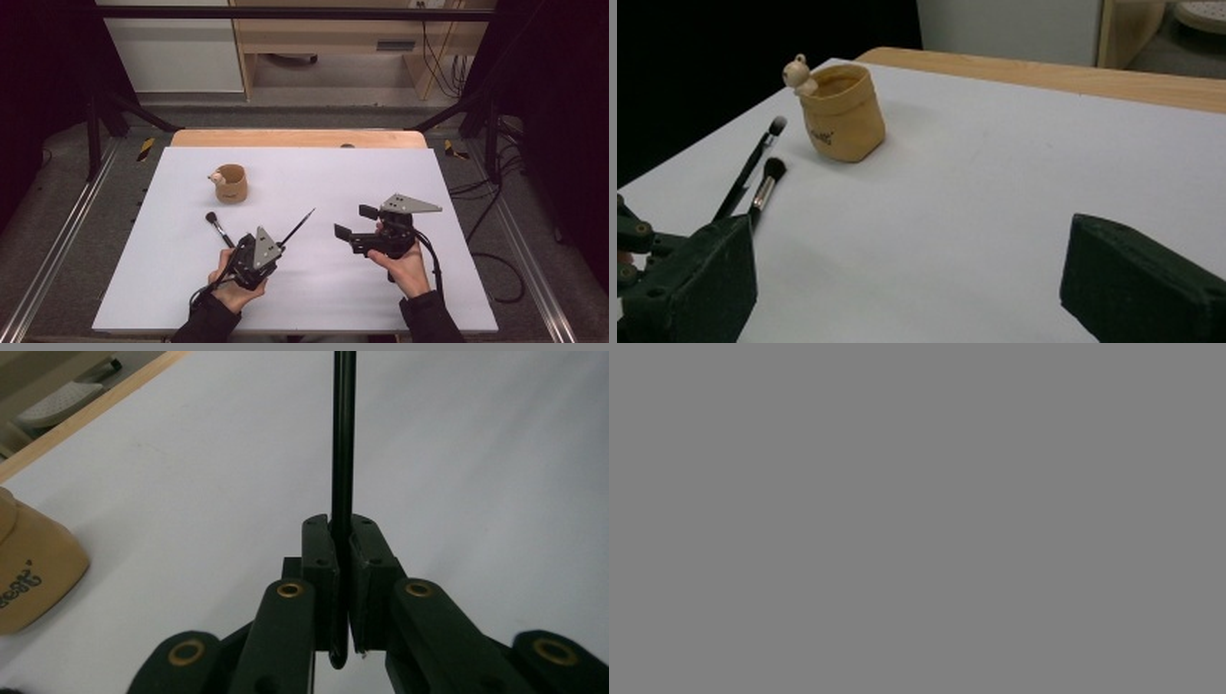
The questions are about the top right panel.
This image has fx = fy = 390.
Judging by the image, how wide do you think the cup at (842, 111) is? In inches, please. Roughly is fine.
3
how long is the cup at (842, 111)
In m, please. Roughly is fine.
0.10
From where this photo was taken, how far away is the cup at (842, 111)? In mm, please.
369
